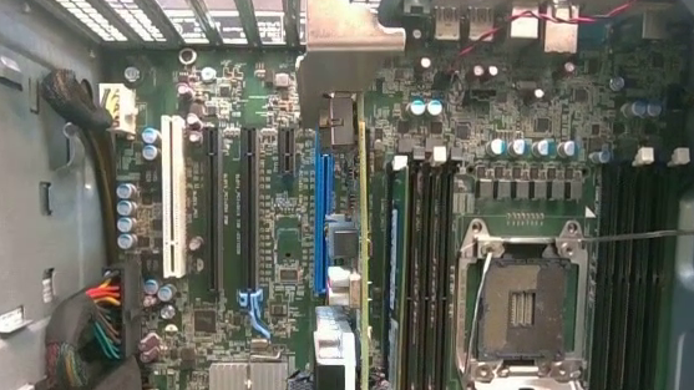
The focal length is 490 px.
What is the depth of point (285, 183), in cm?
27.5
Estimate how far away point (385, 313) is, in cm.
28.0
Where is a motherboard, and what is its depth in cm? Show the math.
Location: (512, 153)
Edges: (120, 226), (671, 262)
Size in the image = sqrt((671 - 120)^2 + (262 - 226)^2) = 552 px
True size ≈ 31.6 cm
Depth = focal length * true size / size in the image = 490 * 31.6 / 552 = 28.1 cm
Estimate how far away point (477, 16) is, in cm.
25.4
